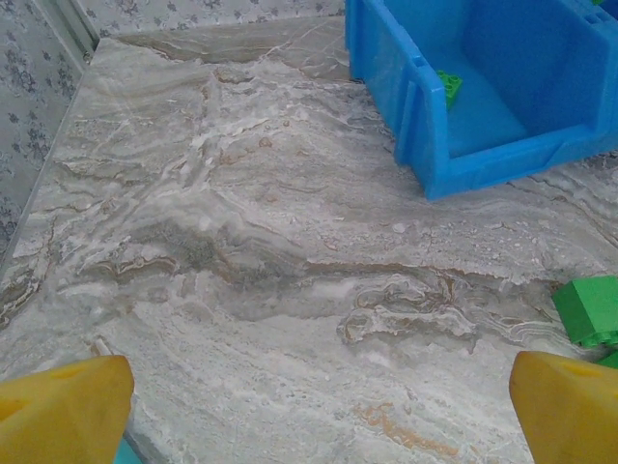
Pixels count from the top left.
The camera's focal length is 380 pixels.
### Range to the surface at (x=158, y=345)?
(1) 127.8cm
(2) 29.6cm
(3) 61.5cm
2

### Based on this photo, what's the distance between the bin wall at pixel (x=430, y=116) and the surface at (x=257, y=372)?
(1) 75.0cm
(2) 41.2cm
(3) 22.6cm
3

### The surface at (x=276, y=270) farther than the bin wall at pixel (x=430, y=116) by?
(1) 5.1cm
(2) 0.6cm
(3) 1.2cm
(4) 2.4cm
1

